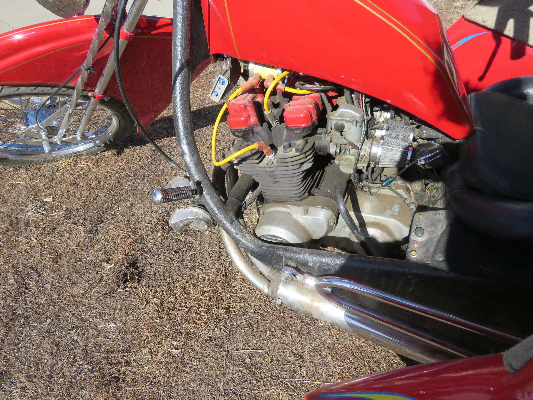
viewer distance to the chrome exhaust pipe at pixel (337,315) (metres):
0.962
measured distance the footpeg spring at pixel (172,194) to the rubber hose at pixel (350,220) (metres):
0.465
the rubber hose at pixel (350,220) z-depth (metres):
1.049
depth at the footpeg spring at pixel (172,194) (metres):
0.997
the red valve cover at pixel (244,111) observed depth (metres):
0.993
